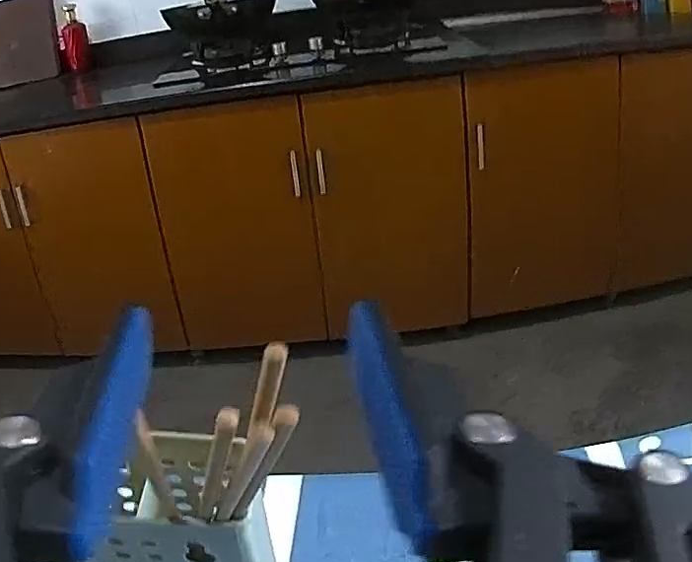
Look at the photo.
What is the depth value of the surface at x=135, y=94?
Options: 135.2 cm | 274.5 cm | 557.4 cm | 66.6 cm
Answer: 135.2 cm
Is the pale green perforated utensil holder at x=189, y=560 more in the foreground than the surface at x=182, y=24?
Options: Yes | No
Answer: Yes
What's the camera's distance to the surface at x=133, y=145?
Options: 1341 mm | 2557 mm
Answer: 1341 mm
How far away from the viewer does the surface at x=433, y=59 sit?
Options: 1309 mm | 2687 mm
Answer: 1309 mm
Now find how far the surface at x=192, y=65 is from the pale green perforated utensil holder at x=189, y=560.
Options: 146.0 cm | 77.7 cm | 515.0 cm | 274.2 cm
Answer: 146.0 cm
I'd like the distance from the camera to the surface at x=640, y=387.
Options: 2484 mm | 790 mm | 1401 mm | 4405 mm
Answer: 1401 mm
